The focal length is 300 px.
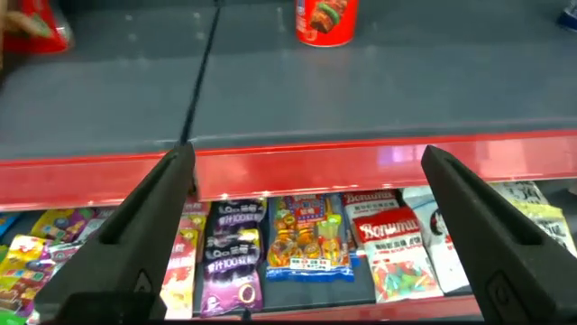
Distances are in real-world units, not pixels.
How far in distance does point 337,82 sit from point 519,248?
218 mm

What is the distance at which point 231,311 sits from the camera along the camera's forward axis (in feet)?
1.679

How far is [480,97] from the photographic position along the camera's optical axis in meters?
0.252

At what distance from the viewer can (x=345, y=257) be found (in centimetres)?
55.4

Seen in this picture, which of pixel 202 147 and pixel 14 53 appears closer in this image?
pixel 202 147

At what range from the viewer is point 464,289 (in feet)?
1.789

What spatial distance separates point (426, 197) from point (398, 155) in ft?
1.481

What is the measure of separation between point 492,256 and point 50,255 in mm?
708

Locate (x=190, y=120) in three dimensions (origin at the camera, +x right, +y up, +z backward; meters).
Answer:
(-0.080, 0.039, -0.243)

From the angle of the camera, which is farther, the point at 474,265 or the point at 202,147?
the point at 202,147

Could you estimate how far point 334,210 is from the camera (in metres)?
0.621

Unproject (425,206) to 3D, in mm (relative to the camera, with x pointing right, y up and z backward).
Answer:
(283, -78, -604)

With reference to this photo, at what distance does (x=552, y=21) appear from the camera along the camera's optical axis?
36.6cm

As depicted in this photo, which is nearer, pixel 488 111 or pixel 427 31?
pixel 488 111

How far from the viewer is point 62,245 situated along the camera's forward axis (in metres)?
0.568

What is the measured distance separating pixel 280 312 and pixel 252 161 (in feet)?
1.297

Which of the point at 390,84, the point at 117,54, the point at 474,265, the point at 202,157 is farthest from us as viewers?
the point at 117,54

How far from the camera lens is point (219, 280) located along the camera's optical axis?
0.540m

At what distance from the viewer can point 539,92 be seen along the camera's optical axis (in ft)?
0.846

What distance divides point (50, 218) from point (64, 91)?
49.2 centimetres

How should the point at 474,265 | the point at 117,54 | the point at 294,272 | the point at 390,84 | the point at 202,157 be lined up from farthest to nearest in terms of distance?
the point at 294,272 > the point at 117,54 > the point at 390,84 > the point at 202,157 > the point at 474,265

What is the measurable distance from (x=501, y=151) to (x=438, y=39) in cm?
17.3

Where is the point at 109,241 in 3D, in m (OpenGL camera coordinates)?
(-0.046, -0.019, -0.076)
